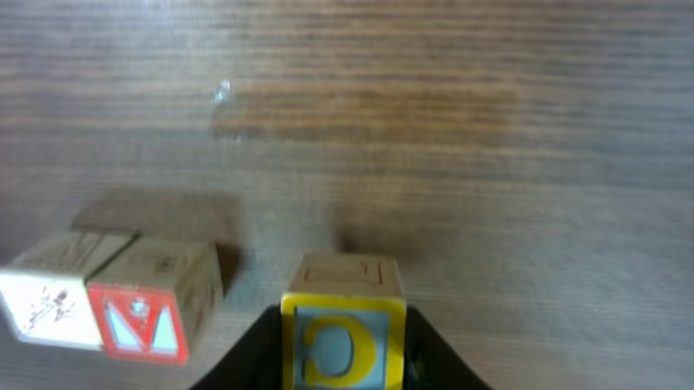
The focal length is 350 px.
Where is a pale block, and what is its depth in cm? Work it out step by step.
Pixel: (47, 307)
Edges: (57, 344), (68, 233)
Apparent size = √((68 − 57)² + (344 − 233)²) = 112 px
Actual size ≈ 3.8 cm
Depth = focal length × actual size / apparent size = 350 × 3.8 / 112 = 11.9 cm
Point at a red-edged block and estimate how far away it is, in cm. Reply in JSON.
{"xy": [138, 317], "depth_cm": 11.0}
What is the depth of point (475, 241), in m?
0.12
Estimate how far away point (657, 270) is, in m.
0.12
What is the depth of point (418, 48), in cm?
9.8
